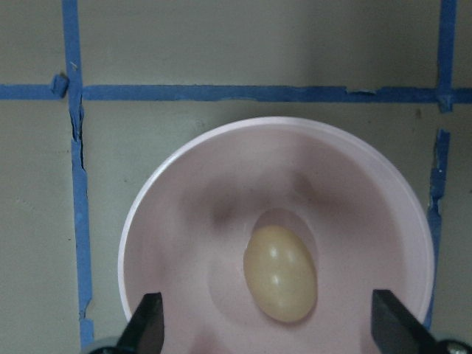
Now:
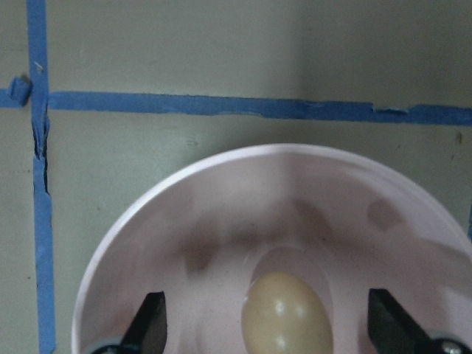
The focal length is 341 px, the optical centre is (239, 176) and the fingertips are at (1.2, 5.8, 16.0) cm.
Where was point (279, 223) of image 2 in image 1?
[273, 187]
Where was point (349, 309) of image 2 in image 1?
[331, 257]
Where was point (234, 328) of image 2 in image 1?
[238, 274]
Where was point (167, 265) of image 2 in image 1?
[184, 224]
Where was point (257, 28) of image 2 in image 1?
[251, 28]
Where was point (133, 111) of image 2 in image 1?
[152, 100]
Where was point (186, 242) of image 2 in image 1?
[198, 204]
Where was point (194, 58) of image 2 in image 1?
[200, 54]
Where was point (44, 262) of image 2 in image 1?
[82, 226]
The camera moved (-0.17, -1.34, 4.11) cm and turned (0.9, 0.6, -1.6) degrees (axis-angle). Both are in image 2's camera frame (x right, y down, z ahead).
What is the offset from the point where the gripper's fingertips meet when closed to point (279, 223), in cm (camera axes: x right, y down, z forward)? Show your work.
Match in image 1: (273, 187)
Lens distortion: small
Corrected for the turn = (273, 187) rotated by (-0.9, -0.6, 1.6) degrees = (269, 193)
Disparity in y = 193 - 223 = -30 px
Pixels from centre = 193 - 176 = 17 px
Depth = (focal length · move down - pixels from centre · move ahead) / disparity = (341 · (-1.34) - 17 · 4.11) / (-30) = (-456.94 - 69.87) / (-30) = -526.81 / (-30) = 17.6 cm
Right of the camera = (x - centre x) · depth / focal length = (279 - 239) · 17.6 / 341 = 2.1 cm
Down from the camera = (y - centre y) · depth / focal length = (223 - 176) · 17.6 / 341 = 2.4 cm
From the fingertips = (right, down, depth) - fingertips = (2.1, 2.4, 17.6) - (1.2, 5.8, 16.0) = (0.9, -3.4, 1.6) cm
Between the fingers? no
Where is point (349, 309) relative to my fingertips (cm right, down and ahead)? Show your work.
Match in image 1: (331, 257)
Lens distortion: small
Corrected for the turn = (331, 257) rotated by (-0.9, -0.6, 1.6) degrees = (325, 265)
Disparity in y = 265 - 309 = -44 px
Pixels from centre = 265 - 176 = 89 px
Depth = (focal length · move down - pixels from centre · move ahead) / disparity = (341 · (-1.34) - 89 · 4.11) / (-44) = (-456.94 - 365.79) / (-44) = -822.73 / (-44) = 18.7 cm
Right of the camera = (x - centre x) · depth / focal length = (349 - 239) · 18.7 / 341 = 6.0 cm
Down from the camera = (y - centre y) · depth / focal length = (309 - 176) · 18.7 / 341 = 7.3 cm
From the fingertips = (right, down, depth) - fingertips = (6.0, 7.3, 18.7) - (1.2, 5.8, 16.0) = (4.8, 1.5, 2.7) cm
Between the fingers? no
